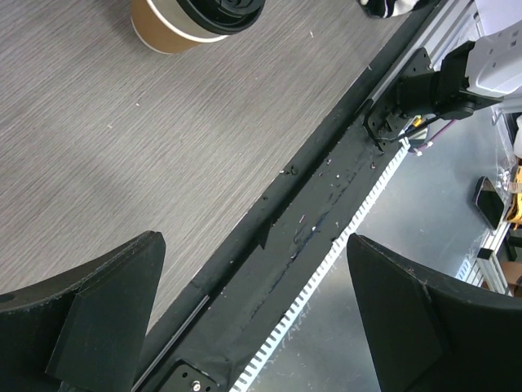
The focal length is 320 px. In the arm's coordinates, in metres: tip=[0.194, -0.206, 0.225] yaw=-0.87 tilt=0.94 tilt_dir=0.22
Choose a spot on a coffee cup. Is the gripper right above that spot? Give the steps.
Coffee cup: at (171, 26)
Spot straight below the gripper: (145, 201)
Gap right in the picture: about 0.000 m
Gap up in the picture: about 0.138 m
Picture right, in the arm's axes = (cos(yaw), sin(yaw)) = (cos(-0.87), sin(-0.87)) = (0.645, -0.764)
Picture up, in the arm's axes = (-sin(yaw), cos(yaw)) = (0.764, 0.645)
Move = gap right * picture right + gap up * picture up = 0.000 * (0.645, -0.764) + 0.138 * (0.764, 0.645) = (0.105, 0.089) m
New position = tip + move = (0.194, -0.206) + (0.105, 0.089) = (0.299, -0.117) m
Length of the move = sqrt(0.105^2 + 0.089^2) = 0.138 m
Lined up (within 0.02 m)? 0.138 >= 0.02, so no
